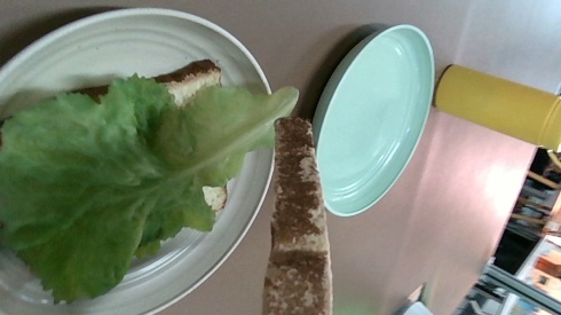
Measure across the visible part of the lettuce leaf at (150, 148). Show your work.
Real span ≈ 15.3 cm
Edge pixels: (1, 238), (248, 90)
Span in pixels = √((248 - 1)² + (238 - 90)²) = 288 px
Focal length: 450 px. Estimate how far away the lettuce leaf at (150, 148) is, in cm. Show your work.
Depth = focal length × real span / span in pixels = 450 × 15.3 / 288 = 23.9 cm
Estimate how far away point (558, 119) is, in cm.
50.6
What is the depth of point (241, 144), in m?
0.272
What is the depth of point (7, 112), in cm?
20.3
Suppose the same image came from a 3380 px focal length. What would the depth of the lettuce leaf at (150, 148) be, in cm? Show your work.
Depth = focal length × real span / span in pixels = 3380 × 15.3 / 288 = 179.6 cm
